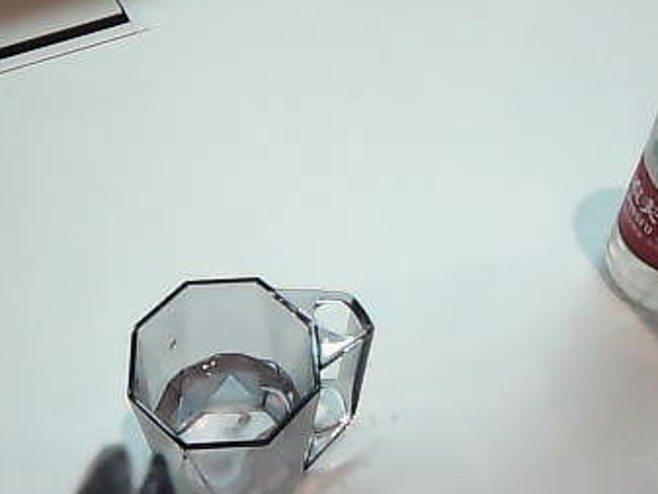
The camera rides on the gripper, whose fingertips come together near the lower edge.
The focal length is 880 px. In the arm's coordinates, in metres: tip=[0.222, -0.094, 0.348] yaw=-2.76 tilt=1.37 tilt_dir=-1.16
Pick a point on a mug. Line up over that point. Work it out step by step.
Mug: at (248, 368)
Where the gripper would land: below the picture
Gap right in the picture ≈ -0.005 m
Gap up in the picture ≈ 0.203 m
Picture right, in the arm's axes = (cos(yaw), sin(yaw)) = (cos(-2.76), sin(-2.76)) = (-0.928, -0.372)
Picture up, in the arm's axes = (-sin(yaw), cos(yaw)) = (0.372, -0.928)
Move = gap right × picture right + gap up × picture up = -0.005 × (-0.928, -0.372) + 0.203 × (0.372, -0.928) = (0.080, -0.187) m
New position = tip + move = (0.222, -0.094) + (0.080, -0.187) = (0.302, -0.281) m
Length of the move = √(0.080² + (-0.187)²) = 0.203 m
Lined up to begin with (within 0.02 m)? 0.203 ≥ 0.02, so no
